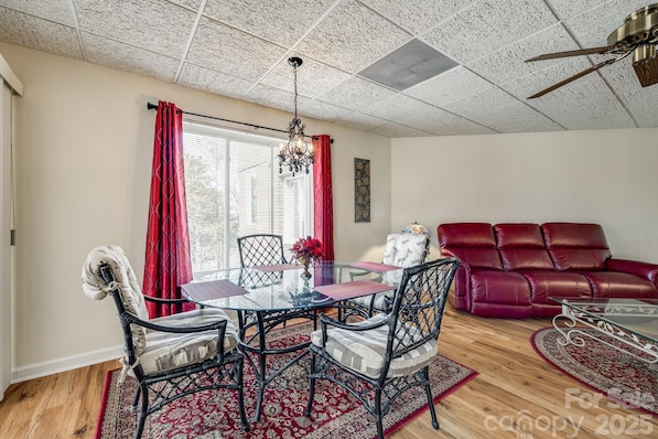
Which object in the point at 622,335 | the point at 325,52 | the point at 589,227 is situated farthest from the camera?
the point at 589,227

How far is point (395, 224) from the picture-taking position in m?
4.78

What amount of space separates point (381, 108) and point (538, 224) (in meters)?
3.09

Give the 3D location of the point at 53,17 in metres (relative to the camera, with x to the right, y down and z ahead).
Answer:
(-1.80, -1.32, 1.80)

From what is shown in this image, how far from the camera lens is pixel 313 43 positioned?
6.96ft

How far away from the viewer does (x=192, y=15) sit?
1813 mm

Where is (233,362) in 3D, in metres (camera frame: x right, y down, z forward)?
(-0.56, 0.83, 1.62)

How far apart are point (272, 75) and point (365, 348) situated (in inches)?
96.1

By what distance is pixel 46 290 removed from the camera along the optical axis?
87.1 inches

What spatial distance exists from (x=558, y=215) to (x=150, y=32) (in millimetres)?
5534

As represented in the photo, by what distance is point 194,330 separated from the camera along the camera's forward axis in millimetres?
1436

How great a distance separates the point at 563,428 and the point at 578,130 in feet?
14.3

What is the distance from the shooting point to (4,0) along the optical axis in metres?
1.64

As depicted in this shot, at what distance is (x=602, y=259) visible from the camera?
3.81 m

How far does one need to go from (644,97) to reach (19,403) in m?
6.14

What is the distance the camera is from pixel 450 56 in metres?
2.30

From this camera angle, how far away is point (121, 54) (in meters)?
2.24

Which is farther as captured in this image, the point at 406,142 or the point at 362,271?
the point at 406,142

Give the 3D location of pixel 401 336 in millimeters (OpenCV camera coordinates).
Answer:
(409, 660, 1579)

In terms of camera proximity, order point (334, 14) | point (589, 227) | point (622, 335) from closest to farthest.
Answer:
point (334, 14) → point (622, 335) → point (589, 227)

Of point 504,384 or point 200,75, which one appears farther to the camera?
point 200,75

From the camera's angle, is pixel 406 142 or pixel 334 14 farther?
pixel 406 142

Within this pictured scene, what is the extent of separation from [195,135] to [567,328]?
4571 mm
